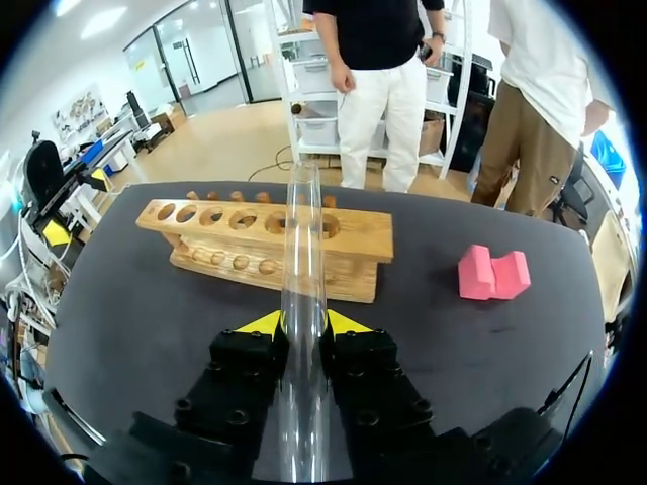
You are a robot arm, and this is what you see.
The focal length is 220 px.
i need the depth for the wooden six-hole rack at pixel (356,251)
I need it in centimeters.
approximately 12.4 centimeters
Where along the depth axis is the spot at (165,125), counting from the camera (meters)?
approximately 2.673 meters
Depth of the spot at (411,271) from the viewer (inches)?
approximately 7.9 inches
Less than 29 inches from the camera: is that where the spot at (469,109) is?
no
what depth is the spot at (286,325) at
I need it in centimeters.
approximately 9.0 centimeters
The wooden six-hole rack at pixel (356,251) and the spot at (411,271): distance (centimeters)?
approximately 11.2 centimeters
